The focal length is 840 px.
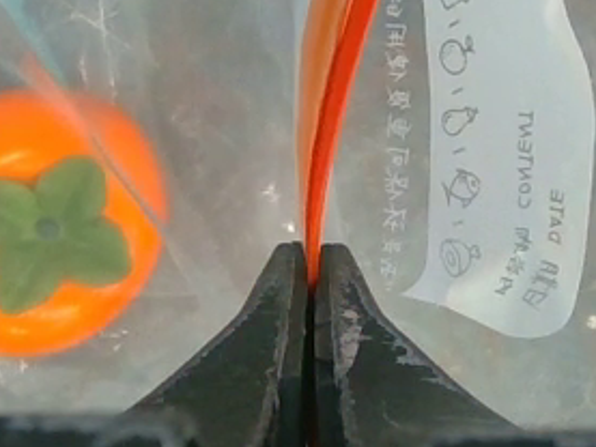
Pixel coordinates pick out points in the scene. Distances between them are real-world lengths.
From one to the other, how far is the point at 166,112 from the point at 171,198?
3.2 cm

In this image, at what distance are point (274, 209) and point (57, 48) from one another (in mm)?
99

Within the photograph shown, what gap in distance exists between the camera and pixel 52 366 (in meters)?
0.317

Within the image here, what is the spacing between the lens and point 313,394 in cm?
9.2

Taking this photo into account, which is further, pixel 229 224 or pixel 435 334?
pixel 435 334

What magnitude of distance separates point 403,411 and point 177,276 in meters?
0.248

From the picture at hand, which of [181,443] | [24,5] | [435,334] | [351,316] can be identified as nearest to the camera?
[181,443]

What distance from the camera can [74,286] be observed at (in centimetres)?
27.5

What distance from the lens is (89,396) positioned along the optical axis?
0.323 m

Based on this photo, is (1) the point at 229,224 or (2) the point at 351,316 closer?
(2) the point at 351,316

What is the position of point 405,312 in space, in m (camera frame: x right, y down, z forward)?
(0.044, 0.036, 0.347)

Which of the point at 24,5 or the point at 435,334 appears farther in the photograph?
the point at 435,334

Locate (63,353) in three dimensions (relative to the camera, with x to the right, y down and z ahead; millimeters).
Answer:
(-86, 47, 317)

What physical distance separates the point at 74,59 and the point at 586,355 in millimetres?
248

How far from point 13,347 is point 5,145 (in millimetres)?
66

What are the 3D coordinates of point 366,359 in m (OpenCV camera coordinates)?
(0.008, 0.015, 0.094)

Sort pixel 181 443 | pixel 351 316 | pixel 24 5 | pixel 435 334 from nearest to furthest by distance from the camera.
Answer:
pixel 181 443, pixel 351 316, pixel 24 5, pixel 435 334

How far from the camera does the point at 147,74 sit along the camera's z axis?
309mm

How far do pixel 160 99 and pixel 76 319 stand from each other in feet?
0.282

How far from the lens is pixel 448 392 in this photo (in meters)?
0.085

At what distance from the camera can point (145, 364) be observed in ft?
1.067

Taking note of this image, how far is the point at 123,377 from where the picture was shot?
1.065ft

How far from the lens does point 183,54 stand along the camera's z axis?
31.0cm
